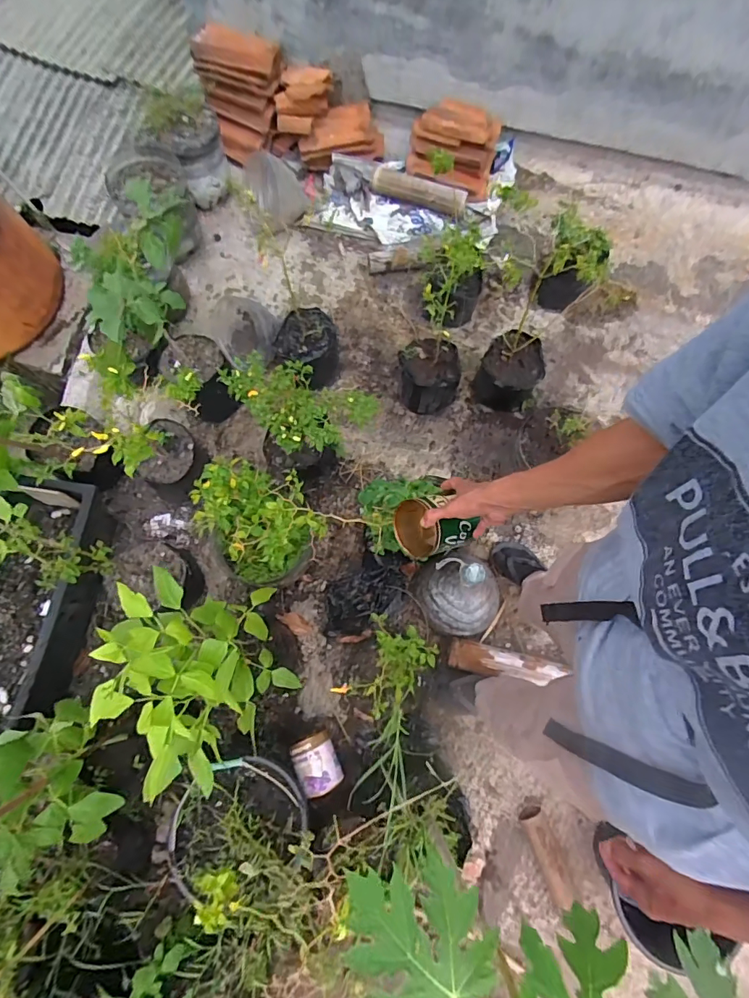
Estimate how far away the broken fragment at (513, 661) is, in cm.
122.3
